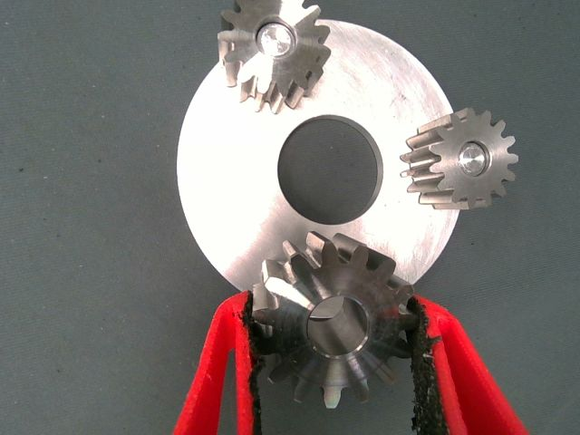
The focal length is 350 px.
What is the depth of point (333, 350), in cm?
8.7
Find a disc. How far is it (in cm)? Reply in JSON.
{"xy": [375, 88], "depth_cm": 15.7}
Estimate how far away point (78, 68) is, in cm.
14.1
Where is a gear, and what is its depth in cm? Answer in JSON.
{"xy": [459, 158], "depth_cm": 13.8}
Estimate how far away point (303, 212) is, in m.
0.160
